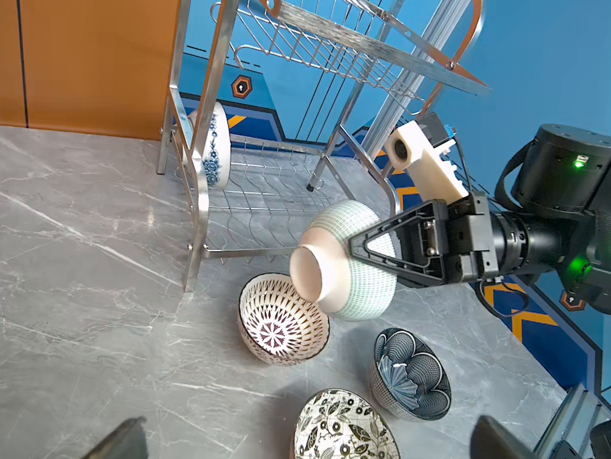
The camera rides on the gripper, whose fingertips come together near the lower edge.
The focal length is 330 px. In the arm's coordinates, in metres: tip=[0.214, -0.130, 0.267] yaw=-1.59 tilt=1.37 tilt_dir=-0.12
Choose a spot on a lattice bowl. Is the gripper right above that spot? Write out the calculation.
Lattice bowl: at (283, 324)
Going straight down, the gripper lands: below the picture
Gap right in the picture ≈ 0.076 m
Gap up in the picture ≈ 0.231 m
Picture right, in the arm's axes = (cos(yaw), sin(yaw)) = (cos(-1.59), sin(-1.59)) = (-0.019, -1.000)
Picture up, in the arm's axes = (-sin(yaw), cos(yaw)) = (1.000, -0.019)
Move = gap right × picture right + gap up × picture up = 0.076 × (-0.019, -1.000) + 0.231 × (1.000, -0.019) = (0.230, -0.080) m
Target = tip + move = (0.214, -0.130) + (0.230, -0.080) = (0.444, -0.210) m
Distance to move = √(0.230² + (-0.080)²) = 0.244 m
Lined up (within 0.02 m)? 0.244 ≥ 0.02, so no
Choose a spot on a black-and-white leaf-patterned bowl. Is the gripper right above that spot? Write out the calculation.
Black-and-white leaf-patterned bowl: at (343, 457)
Going straight down, the gripper lands: below the picture
Gap right in the picture ≈ 0.154 m
Gap up in the picture ≈ 0.098 m
Picture right, in the arm's axes = (cos(yaw), sin(yaw)) = (cos(-1.59), sin(-1.59)) = (-0.019, -1.000)
Picture up, in the arm's axes = (-sin(yaw), cos(yaw)) = (1.000, -0.019)
Move = gap right × picture right + gap up × picture up = 0.154 × (-0.019, -1.000) + 0.098 × (1.000, -0.019) = (0.095, -0.156) m
Target = tip + move = (0.214, -0.130) + (0.095, -0.156) = (0.309, -0.286) m
Distance to move = √(0.095² + (-0.156)²) = 0.183 m
Lined up (within 0.02 m)? 0.183 ≥ 0.02, so no
